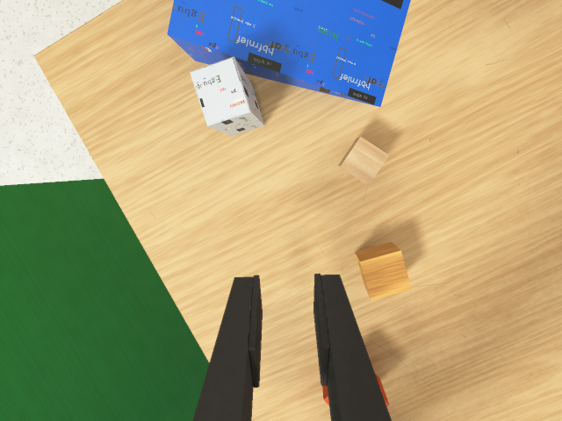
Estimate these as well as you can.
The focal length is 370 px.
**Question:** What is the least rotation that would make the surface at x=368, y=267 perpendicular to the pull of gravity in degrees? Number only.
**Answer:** 0

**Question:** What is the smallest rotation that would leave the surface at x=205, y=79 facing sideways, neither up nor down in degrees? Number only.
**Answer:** 90

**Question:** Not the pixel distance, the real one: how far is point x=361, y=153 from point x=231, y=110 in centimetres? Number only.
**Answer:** 11

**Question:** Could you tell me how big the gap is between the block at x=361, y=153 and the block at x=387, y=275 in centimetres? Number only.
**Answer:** 6

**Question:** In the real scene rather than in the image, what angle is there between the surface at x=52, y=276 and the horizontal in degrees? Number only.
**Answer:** 90

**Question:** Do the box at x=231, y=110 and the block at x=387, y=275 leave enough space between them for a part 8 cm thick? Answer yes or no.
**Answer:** Yes

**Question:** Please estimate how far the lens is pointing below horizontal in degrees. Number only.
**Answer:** 82

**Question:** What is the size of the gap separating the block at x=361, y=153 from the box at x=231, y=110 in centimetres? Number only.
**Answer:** 7

